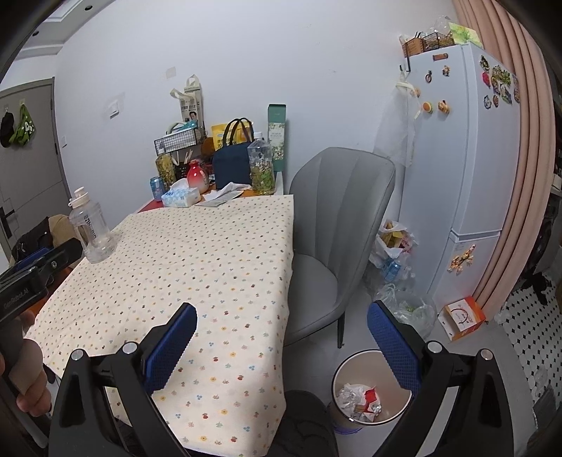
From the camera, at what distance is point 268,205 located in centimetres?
69.7

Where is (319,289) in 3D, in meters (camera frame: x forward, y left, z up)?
(0.770, -0.139, -0.178)

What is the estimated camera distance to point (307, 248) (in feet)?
3.089

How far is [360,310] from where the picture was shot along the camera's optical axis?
1.180 metres

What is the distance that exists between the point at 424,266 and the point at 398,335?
46.72 inches

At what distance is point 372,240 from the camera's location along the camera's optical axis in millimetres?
562

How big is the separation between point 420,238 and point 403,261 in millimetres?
175

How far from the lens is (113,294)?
0.374 meters

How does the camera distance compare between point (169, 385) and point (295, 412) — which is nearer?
point (169, 385)

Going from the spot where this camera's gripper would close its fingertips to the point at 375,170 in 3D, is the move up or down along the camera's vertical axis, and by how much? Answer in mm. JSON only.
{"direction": "up", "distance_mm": 255}

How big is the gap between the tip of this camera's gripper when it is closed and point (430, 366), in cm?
9.2

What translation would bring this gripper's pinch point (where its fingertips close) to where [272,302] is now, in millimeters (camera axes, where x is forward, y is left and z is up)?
(225, 16, -66)

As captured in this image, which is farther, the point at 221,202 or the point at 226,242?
the point at 221,202

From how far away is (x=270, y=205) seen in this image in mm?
691

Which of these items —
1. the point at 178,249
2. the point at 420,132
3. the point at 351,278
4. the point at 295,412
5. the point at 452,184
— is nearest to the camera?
the point at 295,412

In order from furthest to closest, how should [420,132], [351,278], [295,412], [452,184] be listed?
1. [420,132]
2. [452,184]
3. [351,278]
4. [295,412]

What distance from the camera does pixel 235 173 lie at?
825mm

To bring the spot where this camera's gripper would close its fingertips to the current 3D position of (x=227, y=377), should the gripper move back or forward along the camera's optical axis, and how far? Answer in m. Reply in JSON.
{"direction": "forward", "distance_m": 0.108}

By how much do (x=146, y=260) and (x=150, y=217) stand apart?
0.325 m

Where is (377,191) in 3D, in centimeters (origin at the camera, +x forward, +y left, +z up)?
(55.6, -27.1, 14.1)

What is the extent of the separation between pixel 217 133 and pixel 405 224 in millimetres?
1179

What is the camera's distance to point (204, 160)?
106.5cm

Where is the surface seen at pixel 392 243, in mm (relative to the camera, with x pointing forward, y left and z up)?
(1173, -667, -15)

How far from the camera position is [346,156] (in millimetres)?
749

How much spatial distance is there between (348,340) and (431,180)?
0.931 m

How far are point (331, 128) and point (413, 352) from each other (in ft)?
3.871
